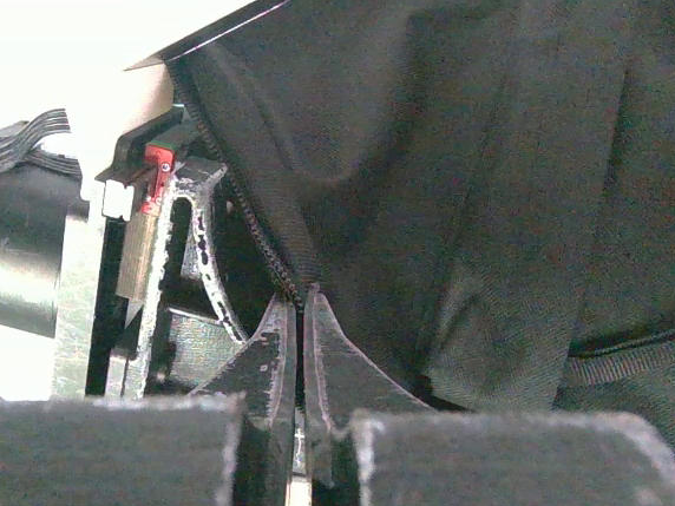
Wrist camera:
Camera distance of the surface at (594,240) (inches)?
7.5 inches
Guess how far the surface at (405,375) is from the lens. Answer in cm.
20.2 centimeters
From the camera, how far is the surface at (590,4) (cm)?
20.3 centimeters
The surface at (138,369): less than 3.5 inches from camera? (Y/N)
N
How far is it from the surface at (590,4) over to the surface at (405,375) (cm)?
16.3 centimeters
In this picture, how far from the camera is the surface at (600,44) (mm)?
197 millimeters
